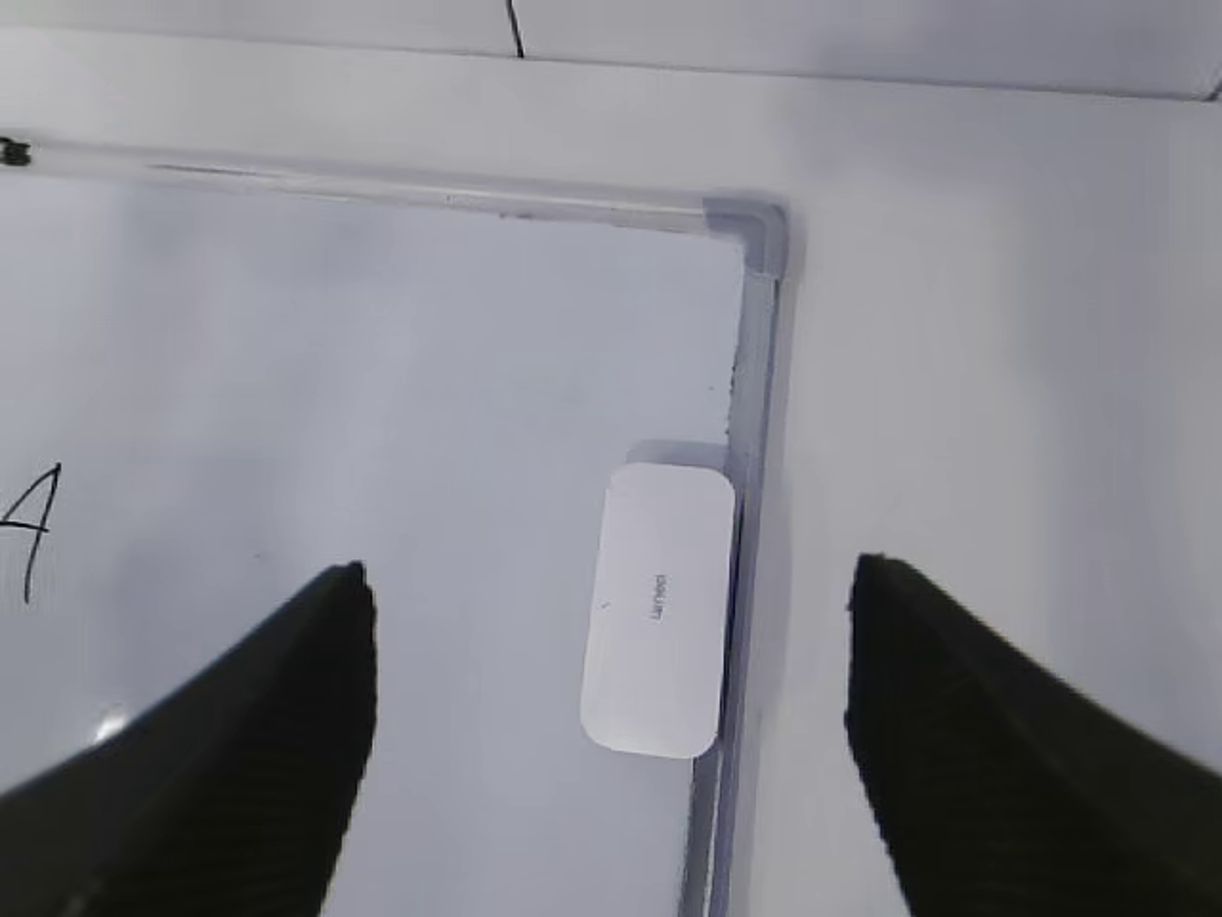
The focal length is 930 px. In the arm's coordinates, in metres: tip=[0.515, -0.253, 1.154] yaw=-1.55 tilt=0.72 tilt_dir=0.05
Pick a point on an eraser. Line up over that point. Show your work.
Eraser: at (659, 608)
Where the gripper would land: (612, 678)
Offset right in the image ≈ 0.022 m
Offset up in the image ≈ 0.031 m
Image right, in the arm's axes = (cos(yaw), sin(yaw)) = (cos(-1.55), sin(-1.55)) = (0.021, -1.000)
Image up, in the arm's axes = (-sin(yaw), cos(yaw)) = (1.000, 0.021)
Move = offset right · image right + offset up · image up = 0.022 · (0.021, -1.000) + 0.031 · (1.000, 0.021) = (0.031, -0.021) m
Goal = tip + move = (0.515, -0.253) + (0.031, -0.021) = (0.546, -0.274) m
Length of the move = √(0.031² + (-0.021)²) = 0.037 m
Already lined up (within 0.02 m)? 0.037 ≥ 0.02, so no
